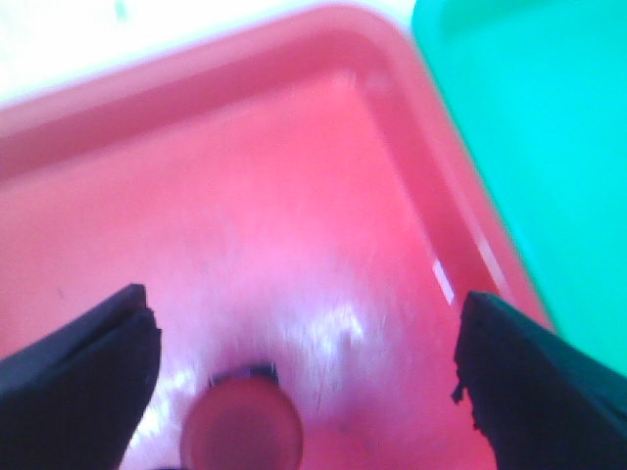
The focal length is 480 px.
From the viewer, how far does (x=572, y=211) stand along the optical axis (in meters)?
0.249

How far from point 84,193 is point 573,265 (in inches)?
9.59

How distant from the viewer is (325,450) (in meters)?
0.215

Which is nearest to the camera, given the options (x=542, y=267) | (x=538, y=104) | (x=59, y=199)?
(x=542, y=267)

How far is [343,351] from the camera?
227 millimetres

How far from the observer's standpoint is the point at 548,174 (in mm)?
253

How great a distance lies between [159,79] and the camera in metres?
0.220

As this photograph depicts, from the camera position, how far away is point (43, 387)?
0.213 feet

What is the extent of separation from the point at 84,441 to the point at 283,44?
0.195 metres

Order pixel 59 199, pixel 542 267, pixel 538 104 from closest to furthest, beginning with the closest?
1. pixel 542 267
2. pixel 59 199
3. pixel 538 104

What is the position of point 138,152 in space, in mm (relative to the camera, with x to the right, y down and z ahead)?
(-88, -31, 242)

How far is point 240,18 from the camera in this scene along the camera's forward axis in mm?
263

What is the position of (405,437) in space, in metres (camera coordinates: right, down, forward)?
(0.041, 0.102, 0.220)

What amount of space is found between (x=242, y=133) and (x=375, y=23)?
86mm

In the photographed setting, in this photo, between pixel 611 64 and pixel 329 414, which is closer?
pixel 329 414

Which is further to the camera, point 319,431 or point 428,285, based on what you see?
point 428,285

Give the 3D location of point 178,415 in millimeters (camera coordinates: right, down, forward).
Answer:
(-60, 89, 214)

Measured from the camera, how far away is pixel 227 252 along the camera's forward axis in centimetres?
23.5

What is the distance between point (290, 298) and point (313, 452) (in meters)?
0.068

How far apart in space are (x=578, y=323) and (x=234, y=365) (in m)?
0.152

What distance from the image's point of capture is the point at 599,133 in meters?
0.261

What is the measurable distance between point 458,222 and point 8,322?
0.685 feet

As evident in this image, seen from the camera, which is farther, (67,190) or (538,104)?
(538,104)
